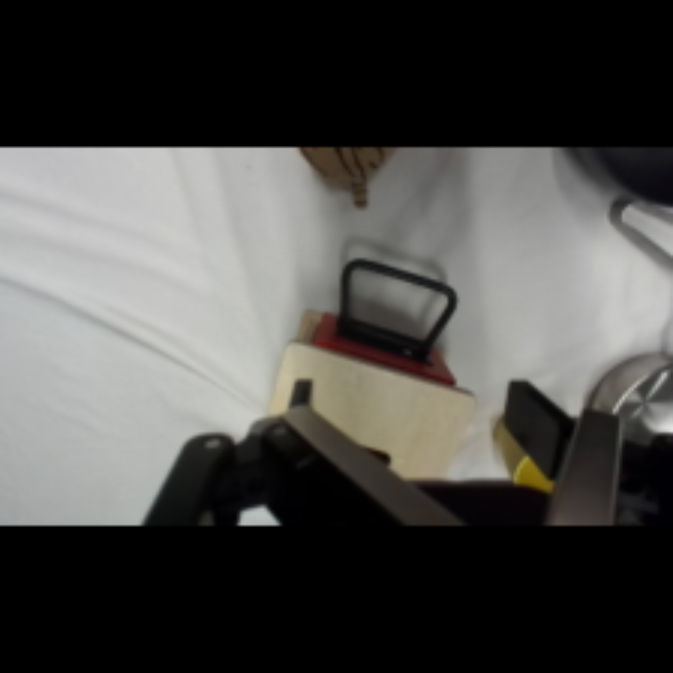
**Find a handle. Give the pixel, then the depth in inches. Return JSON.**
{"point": [395, 307], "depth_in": 14}

